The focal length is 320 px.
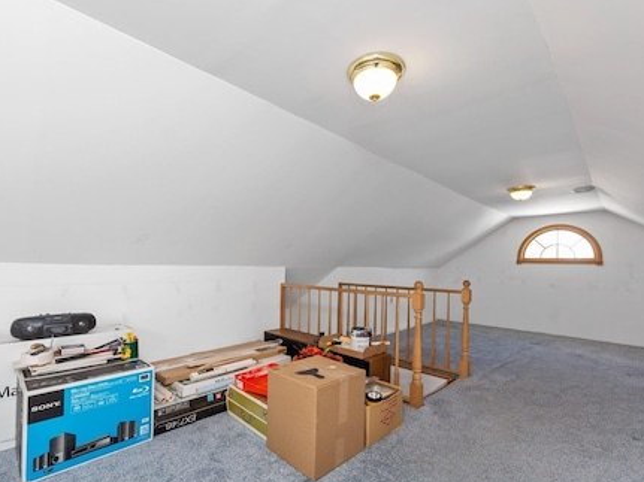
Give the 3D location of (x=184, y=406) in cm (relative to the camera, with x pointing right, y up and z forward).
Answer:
(-103, -125, 227)

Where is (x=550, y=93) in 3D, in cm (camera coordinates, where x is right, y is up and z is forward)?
(134, 85, 200)

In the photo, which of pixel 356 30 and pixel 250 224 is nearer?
pixel 356 30

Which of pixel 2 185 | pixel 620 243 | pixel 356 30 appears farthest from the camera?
pixel 620 243

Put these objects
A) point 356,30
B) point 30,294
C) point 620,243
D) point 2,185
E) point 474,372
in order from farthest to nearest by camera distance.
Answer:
point 620,243, point 474,372, point 30,294, point 2,185, point 356,30

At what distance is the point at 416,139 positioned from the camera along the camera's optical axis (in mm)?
2743

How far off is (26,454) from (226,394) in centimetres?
122

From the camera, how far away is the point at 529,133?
256 centimetres

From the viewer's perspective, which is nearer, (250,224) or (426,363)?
(250,224)

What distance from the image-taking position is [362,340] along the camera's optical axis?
2742mm

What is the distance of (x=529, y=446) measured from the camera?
2093 mm

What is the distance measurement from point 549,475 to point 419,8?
8.34 ft

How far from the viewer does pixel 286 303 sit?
4308 mm

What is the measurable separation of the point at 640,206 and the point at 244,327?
4.57m

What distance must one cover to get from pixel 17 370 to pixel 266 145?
2.19m

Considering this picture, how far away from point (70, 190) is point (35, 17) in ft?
3.16

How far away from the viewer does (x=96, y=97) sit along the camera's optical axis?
1702 millimetres

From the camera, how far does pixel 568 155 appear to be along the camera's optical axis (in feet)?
9.73

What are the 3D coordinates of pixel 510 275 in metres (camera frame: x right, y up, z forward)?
(3.69, -0.73, 6.34)

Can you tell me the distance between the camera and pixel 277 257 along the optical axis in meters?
3.81

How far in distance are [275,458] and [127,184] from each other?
2.01m

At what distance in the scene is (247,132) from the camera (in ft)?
7.40

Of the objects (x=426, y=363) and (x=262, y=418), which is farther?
(x=426, y=363)
